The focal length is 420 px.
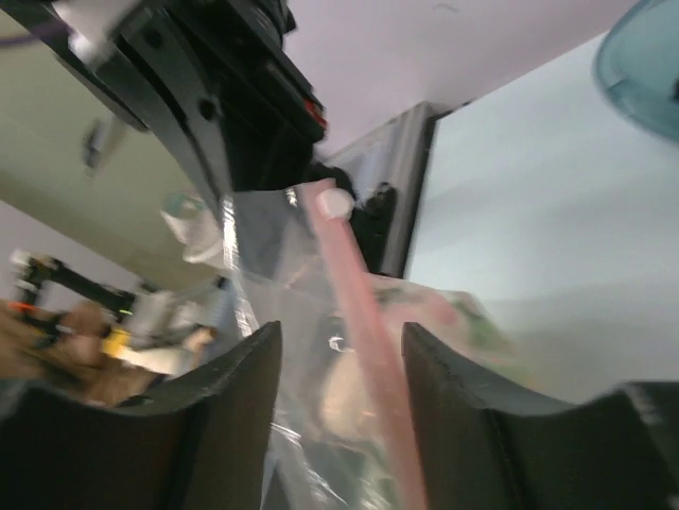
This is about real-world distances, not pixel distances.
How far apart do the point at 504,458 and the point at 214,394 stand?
0.178ft

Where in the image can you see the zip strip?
[366, 319]

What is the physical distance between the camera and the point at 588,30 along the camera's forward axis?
553mm

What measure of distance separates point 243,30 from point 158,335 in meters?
0.945

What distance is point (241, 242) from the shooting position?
7.32 inches

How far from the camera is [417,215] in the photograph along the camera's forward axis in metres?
0.567

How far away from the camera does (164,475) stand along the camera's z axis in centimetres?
6.4

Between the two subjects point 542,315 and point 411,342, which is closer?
point 411,342

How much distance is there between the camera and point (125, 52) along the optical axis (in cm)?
18.1

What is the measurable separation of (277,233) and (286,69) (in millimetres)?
83

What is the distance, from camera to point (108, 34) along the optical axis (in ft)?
0.581

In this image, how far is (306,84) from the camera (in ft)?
0.712

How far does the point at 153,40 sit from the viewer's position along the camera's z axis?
17.6 centimetres

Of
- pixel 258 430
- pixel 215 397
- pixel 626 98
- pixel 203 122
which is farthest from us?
pixel 626 98

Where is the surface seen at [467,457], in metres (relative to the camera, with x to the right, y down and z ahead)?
(0.023, 0.039, 0.080)

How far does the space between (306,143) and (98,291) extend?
34.76 inches

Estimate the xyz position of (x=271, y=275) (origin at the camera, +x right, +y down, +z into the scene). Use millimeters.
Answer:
(-34, 9, 182)

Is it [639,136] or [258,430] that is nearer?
[258,430]
